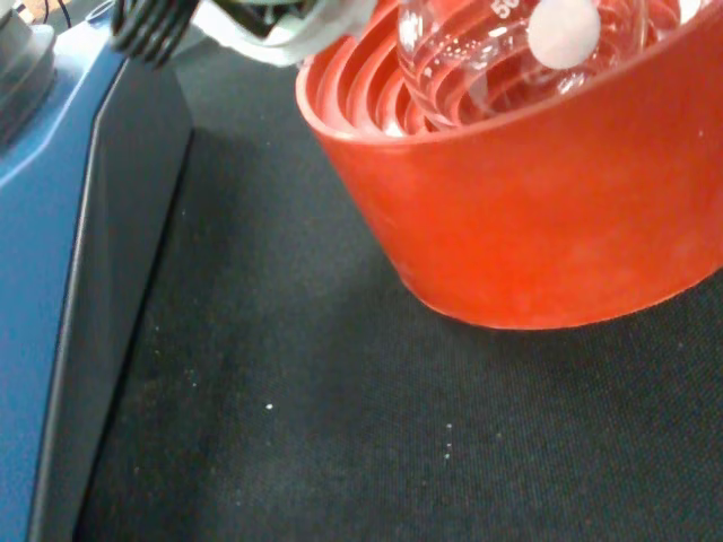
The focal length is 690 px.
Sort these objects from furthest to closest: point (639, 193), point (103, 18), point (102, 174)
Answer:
point (103, 18)
point (102, 174)
point (639, 193)

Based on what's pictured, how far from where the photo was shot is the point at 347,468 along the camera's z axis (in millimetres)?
135

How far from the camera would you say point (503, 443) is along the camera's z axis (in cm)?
12.3

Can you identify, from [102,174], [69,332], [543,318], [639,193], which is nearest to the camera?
[639,193]

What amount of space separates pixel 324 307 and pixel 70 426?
0.063m

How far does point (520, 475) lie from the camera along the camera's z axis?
117 millimetres

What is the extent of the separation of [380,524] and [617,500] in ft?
0.133

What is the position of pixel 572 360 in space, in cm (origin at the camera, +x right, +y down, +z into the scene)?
(3.9, 1.7, 12.9)

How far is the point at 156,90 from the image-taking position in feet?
0.839

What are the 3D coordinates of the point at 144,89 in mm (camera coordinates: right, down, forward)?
(-77, -64, 243)

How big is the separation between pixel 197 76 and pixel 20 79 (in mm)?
152

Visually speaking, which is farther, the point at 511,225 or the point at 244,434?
the point at 244,434

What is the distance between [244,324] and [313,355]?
0.095 feet

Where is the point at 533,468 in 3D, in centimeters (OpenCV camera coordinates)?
(2.9, 3.3, 11.7)

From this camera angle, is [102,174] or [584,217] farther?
[102,174]

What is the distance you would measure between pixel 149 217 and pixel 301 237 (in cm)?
5.7

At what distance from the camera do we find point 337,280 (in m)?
0.178

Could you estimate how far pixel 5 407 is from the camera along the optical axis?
0.433 ft

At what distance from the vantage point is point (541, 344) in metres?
0.134

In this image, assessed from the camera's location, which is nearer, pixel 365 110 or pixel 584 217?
pixel 584 217

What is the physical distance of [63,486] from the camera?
5.56 inches

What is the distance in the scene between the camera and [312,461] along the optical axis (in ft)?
0.459

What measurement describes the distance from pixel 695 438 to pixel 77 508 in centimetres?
12.1
